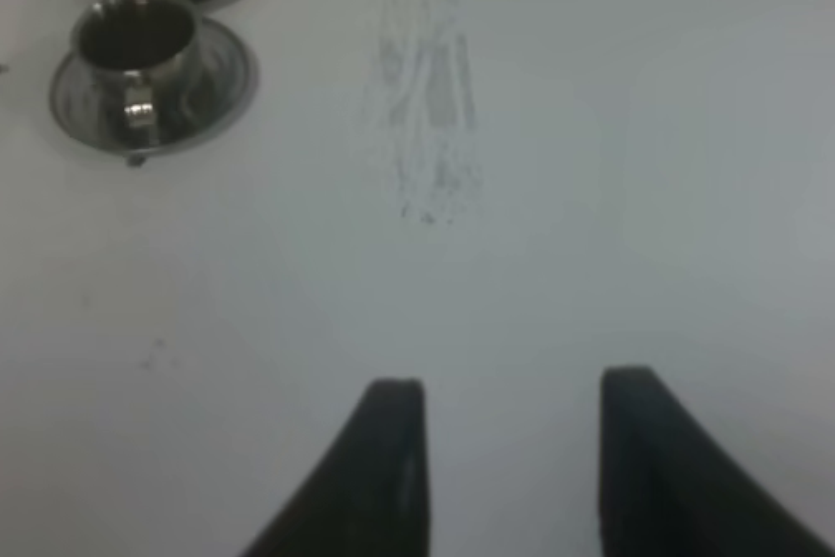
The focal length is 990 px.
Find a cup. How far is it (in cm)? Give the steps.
Position in the image: (138, 35)
Edges: (95, 83), (197, 32)
Size in pixels = √((197 − 95)² + (83 − 32)²) = 114 px
Physical size ≈ 5.1 cm
Depth = focal length × physical size ÷ size in pixels = 990 × 5.1 ÷ 114 = 44.3 cm
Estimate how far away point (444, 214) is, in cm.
44.7
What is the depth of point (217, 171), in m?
0.46
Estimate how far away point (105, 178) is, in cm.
45.8
